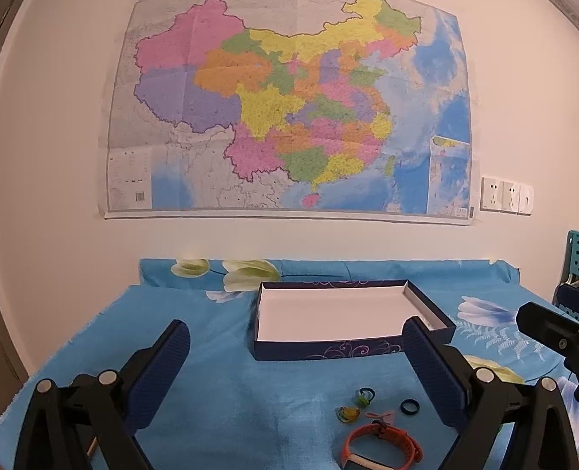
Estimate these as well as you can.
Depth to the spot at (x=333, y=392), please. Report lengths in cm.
The camera is 25.6 cm from the spot at (x=333, y=392).

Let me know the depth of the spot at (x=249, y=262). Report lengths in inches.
Roughly 21.9 in.

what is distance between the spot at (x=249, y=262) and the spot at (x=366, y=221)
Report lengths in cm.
I get 26.8 cm.

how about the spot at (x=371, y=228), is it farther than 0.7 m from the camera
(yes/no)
No

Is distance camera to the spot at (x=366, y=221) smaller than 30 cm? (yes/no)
No

